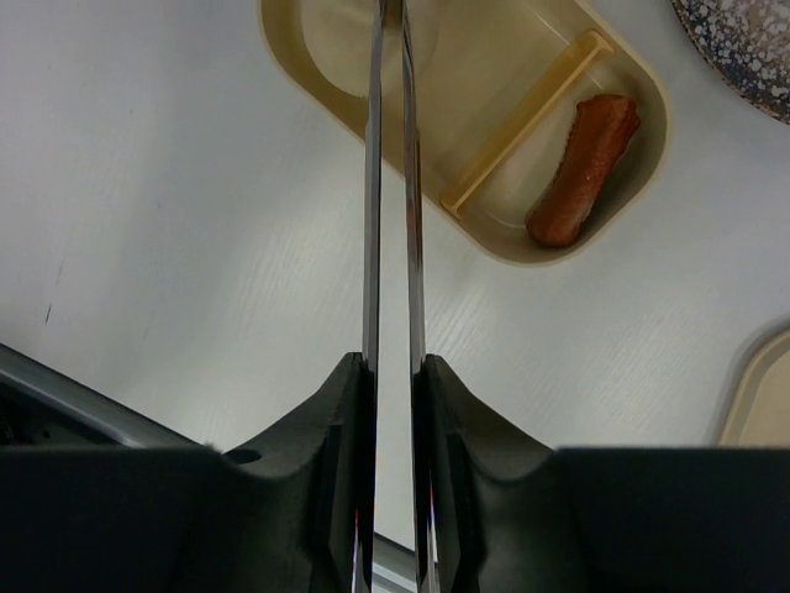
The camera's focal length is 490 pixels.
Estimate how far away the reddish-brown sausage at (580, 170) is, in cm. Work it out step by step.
Real size ≈ 7.1 cm
Edge pixels: (543, 245), (618, 96)
Size in pixels = sqrt((618 - 543)^2 + (245 - 96)^2) = 167 px
Distance = focal length * real size / size in pixels = 490 * 7.1 / 167 = 20.8 cm
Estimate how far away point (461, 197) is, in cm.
22.9
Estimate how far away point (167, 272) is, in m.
0.30
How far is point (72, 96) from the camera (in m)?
0.28
